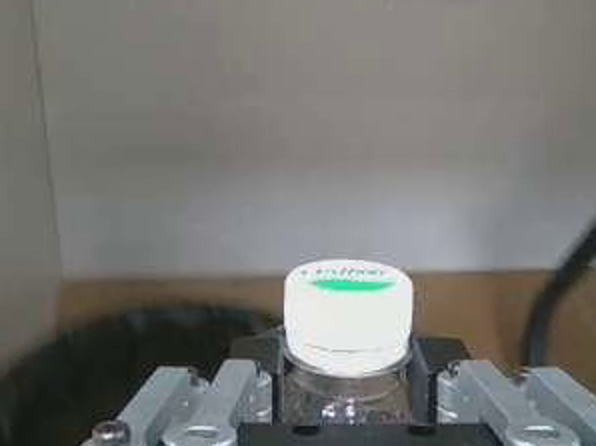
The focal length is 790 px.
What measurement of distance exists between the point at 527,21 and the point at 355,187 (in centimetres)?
22.6

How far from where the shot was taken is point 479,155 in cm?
77.4

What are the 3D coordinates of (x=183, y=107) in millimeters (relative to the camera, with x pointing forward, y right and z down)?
(702, -103, -105)

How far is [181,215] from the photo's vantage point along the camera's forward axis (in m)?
0.770

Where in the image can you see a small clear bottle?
[349, 317]

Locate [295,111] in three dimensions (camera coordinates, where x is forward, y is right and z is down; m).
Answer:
(0.718, -0.003, -0.104)

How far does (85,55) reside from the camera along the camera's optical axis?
0.659 m

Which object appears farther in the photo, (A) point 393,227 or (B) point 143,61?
(A) point 393,227

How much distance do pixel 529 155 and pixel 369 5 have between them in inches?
9.38

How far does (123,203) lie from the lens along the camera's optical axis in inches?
29.78

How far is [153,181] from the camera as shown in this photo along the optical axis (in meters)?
0.746

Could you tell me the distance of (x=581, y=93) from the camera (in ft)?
2.440

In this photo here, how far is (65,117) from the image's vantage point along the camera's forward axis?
2.275ft

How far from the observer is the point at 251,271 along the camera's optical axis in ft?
2.692

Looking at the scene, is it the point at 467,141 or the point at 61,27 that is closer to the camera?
the point at 61,27

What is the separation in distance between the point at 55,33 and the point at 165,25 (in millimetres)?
91

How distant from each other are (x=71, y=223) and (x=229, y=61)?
229mm

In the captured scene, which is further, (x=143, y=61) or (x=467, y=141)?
(x=467, y=141)
